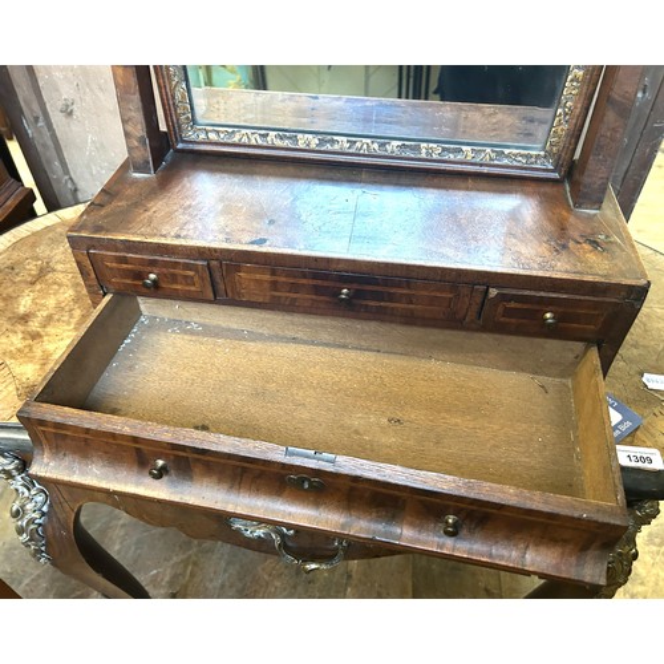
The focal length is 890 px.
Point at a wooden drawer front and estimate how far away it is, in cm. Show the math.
Position in the image: (318, 505)
Edges: (36, 452), (604, 558)
Apparent size = sqrt((604 - 36)^2 + (558 - 452)^2) = 578 px
Physical size ≈ 39.3 cm
Distance = focal length * physical size / apparent size = 890 * 39.3 / 578 = 60.5 cm
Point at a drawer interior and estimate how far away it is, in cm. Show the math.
Position in the image: (351, 391)
Edges: (68, 351), (610, 430)
Apparent size = sqrt((610 - 68)^2 + (430 - 351)^2) = 548 px
Physical size ≈ 42.8 cm
Distance = focal length * physical size / apparent size = 890 * 42.8 / 548 = 69.5 cm
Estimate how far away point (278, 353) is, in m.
0.727
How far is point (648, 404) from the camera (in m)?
0.687
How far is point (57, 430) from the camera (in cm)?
61.4
